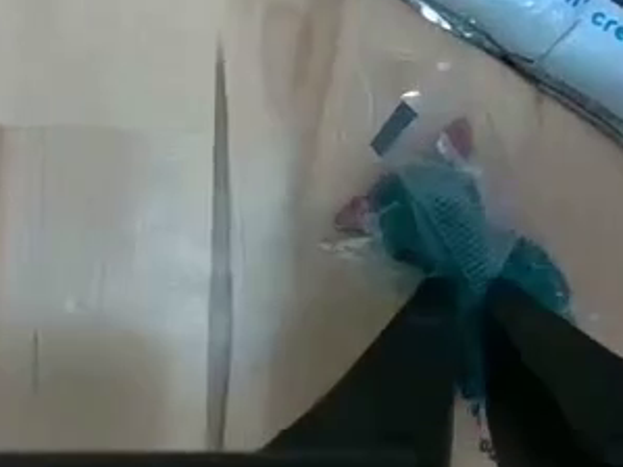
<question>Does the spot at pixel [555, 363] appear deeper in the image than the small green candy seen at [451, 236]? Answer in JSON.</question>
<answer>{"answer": false}</answer>
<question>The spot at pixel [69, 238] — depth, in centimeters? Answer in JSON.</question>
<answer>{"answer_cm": 11.5}</answer>
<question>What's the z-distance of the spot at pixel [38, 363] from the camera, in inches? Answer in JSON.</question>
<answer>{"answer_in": 4.5}</answer>
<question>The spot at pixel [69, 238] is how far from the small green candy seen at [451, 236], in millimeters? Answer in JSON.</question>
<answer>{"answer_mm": 61}</answer>
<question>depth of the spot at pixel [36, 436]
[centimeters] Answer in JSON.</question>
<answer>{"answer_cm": 11.4}</answer>
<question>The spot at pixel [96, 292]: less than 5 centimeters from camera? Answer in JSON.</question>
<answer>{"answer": false}</answer>
